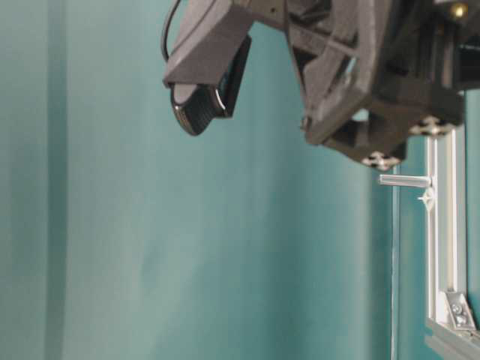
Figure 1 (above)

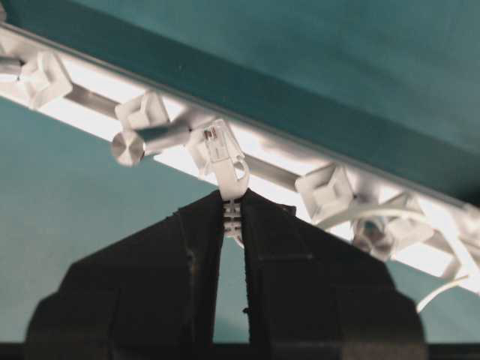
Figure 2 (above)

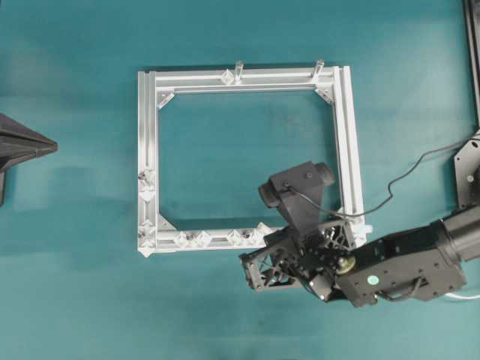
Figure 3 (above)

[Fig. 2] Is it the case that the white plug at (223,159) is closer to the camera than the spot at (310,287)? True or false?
False.
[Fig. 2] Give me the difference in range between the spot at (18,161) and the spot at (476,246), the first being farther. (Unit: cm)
6.8 cm.
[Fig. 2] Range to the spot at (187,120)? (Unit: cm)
20.7 cm.
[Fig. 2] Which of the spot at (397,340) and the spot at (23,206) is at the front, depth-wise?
The spot at (397,340).
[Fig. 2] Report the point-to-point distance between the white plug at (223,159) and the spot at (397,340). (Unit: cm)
9.2 cm.
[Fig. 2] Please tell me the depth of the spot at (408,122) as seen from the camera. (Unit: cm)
21.7 cm.
